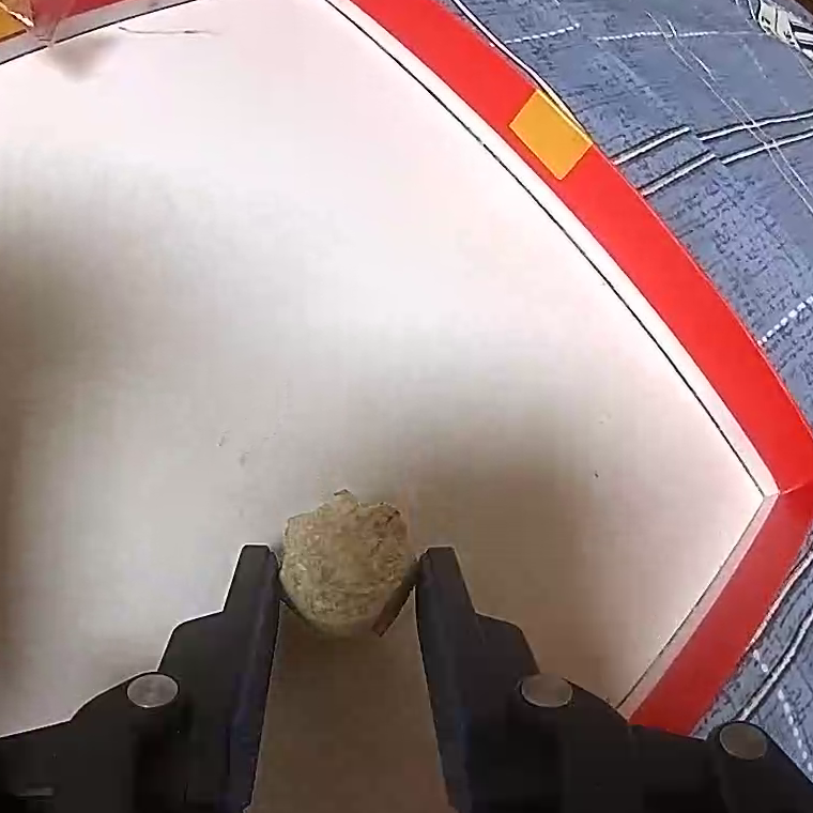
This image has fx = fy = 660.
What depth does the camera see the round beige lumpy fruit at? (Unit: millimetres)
108mm
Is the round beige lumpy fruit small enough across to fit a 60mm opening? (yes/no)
Yes
